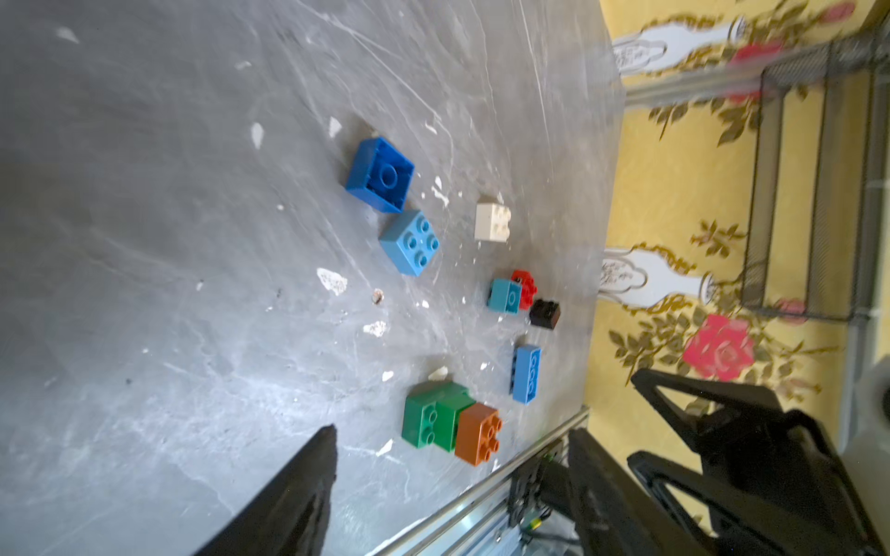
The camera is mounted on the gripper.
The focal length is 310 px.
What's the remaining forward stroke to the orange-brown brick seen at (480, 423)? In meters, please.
0.093 m more.

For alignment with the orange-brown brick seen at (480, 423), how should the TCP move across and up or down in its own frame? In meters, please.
To line the gripper up with the orange-brown brick seen at (480, 423) in its own frame, it should move 0.024 m to the right and 0.108 m down.

